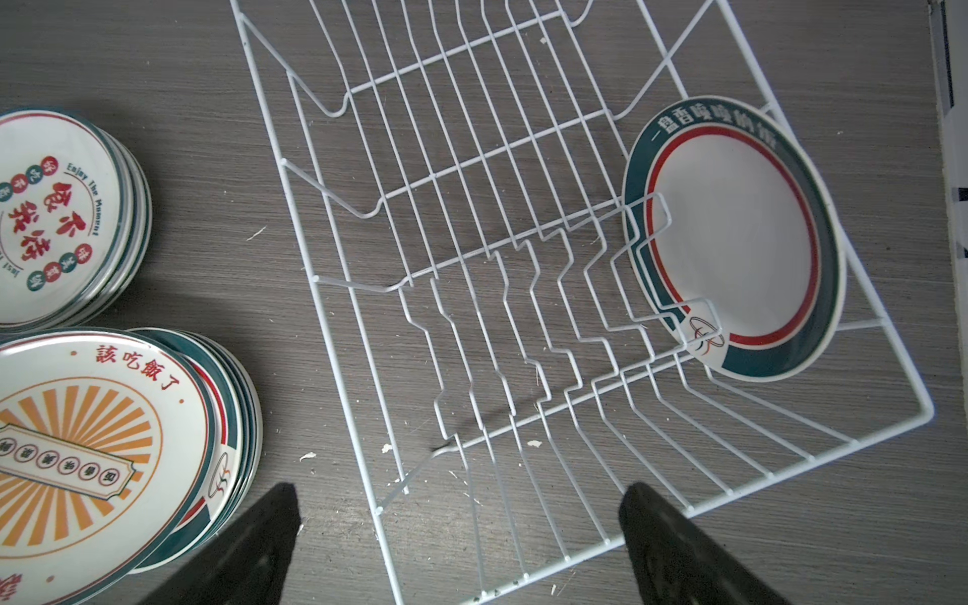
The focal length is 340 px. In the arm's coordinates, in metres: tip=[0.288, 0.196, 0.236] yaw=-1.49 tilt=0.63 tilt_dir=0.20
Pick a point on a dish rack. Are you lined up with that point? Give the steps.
Dish rack: at (526, 396)
Where the gripper would land if lowered vertically: (488, 405)
Error right in the picture ≈ 0.035 m
Error up in the picture ≈ 0.009 m
Picture right, in the arm's axes = (cos(yaw), sin(yaw)) = (cos(-1.49), sin(-1.49)) = (0.081, -0.997)
Picture up, in the arm's axes = (-sin(yaw), cos(yaw)) = (0.997, 0.081)
Move = error right × picture right + error up × picture up = 0.035 × (0.081, -0.997) + 0.009 × (0.997, 0.081) = (0.012, -0.034) m
Goal = tip + move = (0.288, 0.196) + (0.012, -0.034) = (0.300, 0.162) m
Length of the move = √(0.012² + (-0.034)²) = 0.036 m
Lined up (within 0.02 m)? 0.036 ≥ 0.02, so no
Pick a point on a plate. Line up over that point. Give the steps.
Plate: at (771, 221)
Where the gripper would land if lowered vertically: (488, 405)
Error right in the picture ≈ 0.164 m
Error up in the picture ≈ 0.111 m
Picture right, in the arm's axes = (cos(yaw), sin(yaw)) = (cos(-1.49), sin(-1.49)) = (0.081, -0.997)
Picture up, in the arm's axes = (-sin(yaw), cos(yaw)) = (0.997, 0.081)
Move = error right × picture right + error up × picture up = 0.164 × (0.081, -0.997) + 0.111 × (0.997, 0.081) = (0.124, -0.155) m
Goal = tip + move = (0.288, 0.196) + (0.124, -0.155) = (0.412, 0.041) m
Length of the move = √(0.124² + (-0.155)²) = 0.198 m
Lined up before moving (within 0.02 m)? 0.198 ≥ 0.02, so no
